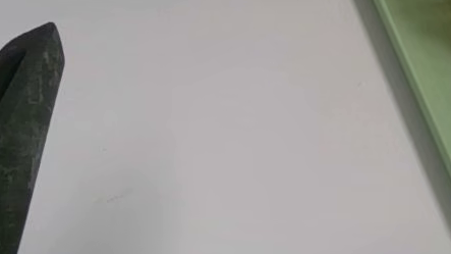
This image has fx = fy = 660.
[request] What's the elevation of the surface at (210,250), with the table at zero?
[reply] 0.0 inches
